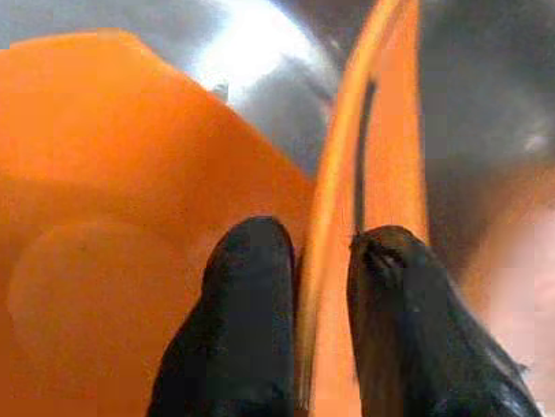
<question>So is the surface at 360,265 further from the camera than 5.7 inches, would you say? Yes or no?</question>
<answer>no</answer>
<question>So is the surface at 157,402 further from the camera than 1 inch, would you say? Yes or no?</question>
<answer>yes</answer>
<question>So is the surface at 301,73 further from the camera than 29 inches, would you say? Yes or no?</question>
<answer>no</answer>
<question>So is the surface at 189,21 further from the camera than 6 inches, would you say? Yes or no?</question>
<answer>yes</answer>
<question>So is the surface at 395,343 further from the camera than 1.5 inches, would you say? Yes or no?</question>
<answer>yes</answer>
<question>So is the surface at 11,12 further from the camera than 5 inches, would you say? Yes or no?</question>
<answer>yes</answer>
